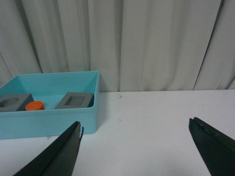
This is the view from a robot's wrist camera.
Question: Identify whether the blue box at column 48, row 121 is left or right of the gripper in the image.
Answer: left

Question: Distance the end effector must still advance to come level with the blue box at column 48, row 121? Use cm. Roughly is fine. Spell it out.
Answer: twenty-two centimetres

